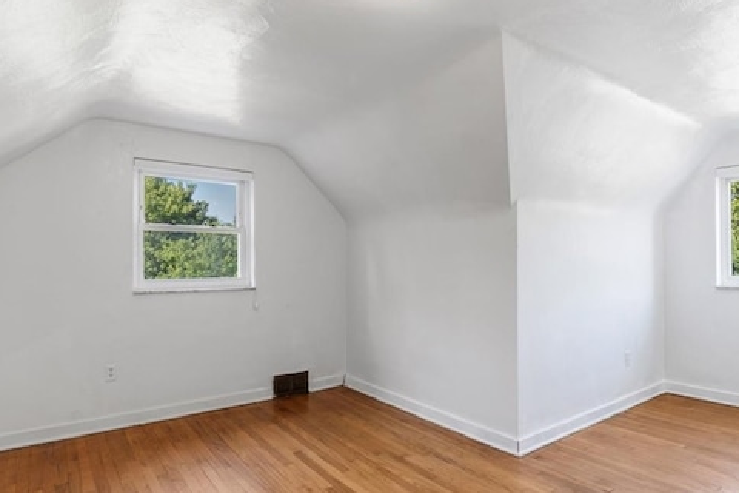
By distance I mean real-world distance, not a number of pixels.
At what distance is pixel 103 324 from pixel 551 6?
3.34m

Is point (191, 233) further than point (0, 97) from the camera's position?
Yes

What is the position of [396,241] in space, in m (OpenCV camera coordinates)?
(0.22, -0.04, 3.80)

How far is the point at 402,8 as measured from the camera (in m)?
1.90

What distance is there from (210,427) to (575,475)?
8.04 feet

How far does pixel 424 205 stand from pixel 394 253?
558 mm

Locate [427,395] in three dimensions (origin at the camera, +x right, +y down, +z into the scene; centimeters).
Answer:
(45, 120, 343)

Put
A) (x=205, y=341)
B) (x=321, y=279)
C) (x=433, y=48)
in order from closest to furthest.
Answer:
(x=433, y=48) < (x=205, y=341) < (x=321, y=279)

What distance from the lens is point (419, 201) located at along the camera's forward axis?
3456 millimetres

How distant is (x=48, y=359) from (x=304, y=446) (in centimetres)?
187

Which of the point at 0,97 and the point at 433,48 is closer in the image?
the point at 0,97

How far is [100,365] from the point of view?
300cm

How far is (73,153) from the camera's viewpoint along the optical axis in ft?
9.80

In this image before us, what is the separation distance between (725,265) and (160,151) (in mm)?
4937

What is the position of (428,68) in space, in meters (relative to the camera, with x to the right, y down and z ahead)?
(0.31, -0.96, 2.43)

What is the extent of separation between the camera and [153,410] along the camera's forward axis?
3180 millimetres

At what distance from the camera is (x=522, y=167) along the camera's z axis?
2747 mm

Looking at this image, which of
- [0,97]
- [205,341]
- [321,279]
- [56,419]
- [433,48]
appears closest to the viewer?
[0,97]

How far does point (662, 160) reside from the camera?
3676 mm

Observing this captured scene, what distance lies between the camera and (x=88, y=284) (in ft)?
9.85

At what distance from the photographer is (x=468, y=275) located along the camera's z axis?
318 centimetres

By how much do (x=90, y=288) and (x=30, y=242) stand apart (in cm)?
48

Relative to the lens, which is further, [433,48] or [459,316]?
[459,316]
